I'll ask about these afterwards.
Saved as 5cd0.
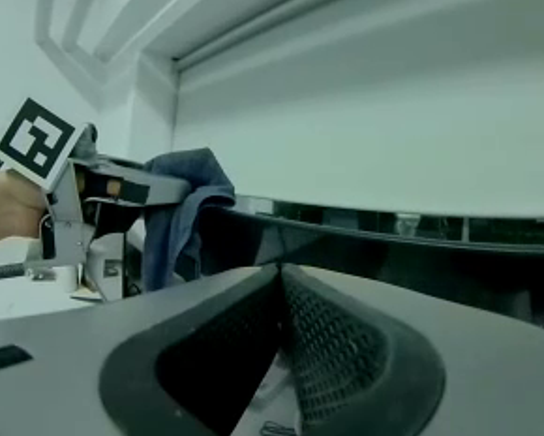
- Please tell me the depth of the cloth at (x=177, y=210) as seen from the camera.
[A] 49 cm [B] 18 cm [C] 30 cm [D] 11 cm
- C
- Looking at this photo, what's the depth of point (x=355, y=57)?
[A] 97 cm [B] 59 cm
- B
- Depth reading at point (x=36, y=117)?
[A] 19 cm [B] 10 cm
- A
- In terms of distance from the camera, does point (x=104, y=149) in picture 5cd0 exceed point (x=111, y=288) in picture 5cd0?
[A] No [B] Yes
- B
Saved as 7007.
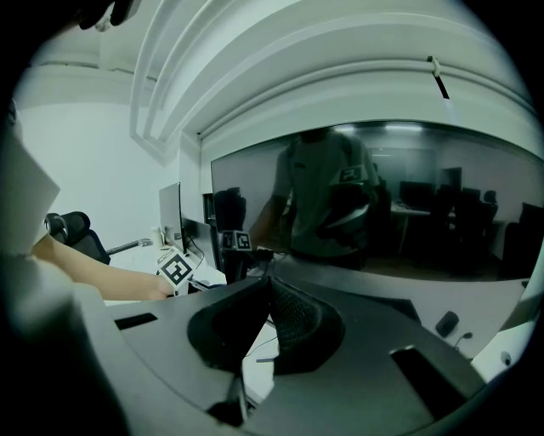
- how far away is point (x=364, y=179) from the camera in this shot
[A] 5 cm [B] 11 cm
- B
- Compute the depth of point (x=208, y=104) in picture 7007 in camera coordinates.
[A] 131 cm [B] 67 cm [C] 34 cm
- B
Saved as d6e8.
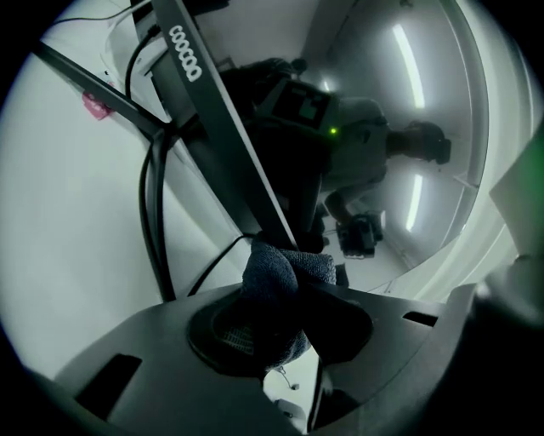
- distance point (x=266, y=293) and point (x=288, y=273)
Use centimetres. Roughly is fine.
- 2 cm
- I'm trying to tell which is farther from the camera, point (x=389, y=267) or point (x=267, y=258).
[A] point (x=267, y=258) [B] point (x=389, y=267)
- B
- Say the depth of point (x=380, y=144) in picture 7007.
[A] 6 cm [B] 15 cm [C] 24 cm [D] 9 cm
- D
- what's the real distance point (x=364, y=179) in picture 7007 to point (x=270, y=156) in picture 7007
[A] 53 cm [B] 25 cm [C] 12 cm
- C
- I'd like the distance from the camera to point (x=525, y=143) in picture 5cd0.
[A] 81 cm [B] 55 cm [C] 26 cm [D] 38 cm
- D
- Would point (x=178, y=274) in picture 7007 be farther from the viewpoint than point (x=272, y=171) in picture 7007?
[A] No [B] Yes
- B
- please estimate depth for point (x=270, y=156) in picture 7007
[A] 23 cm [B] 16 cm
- B
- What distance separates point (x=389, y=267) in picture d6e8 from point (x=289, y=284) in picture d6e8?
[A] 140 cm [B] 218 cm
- A
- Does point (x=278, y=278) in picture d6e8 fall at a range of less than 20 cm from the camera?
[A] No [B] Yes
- B
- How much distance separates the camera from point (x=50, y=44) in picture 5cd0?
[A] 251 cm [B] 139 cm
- B
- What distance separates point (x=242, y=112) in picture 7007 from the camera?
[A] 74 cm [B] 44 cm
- A
